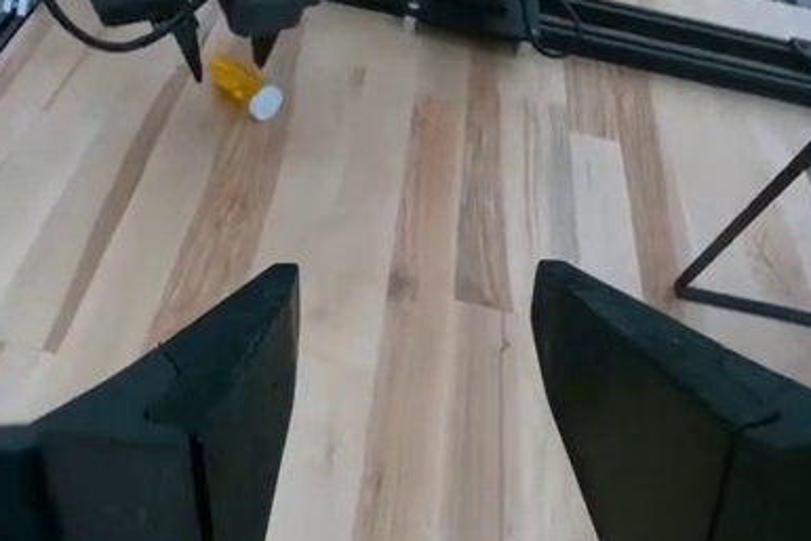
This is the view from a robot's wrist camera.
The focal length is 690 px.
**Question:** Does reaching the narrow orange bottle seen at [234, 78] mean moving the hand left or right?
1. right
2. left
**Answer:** 2

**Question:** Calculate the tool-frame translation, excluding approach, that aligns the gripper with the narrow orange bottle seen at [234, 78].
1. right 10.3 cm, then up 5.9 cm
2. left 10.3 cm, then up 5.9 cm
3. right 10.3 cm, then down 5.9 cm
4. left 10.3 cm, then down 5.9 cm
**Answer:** 4

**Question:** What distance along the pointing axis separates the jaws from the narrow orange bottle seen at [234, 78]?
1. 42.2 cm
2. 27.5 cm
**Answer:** 1

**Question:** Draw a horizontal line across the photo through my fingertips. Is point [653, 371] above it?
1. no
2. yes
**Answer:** 1

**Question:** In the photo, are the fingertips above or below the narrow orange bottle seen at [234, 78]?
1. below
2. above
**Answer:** 1

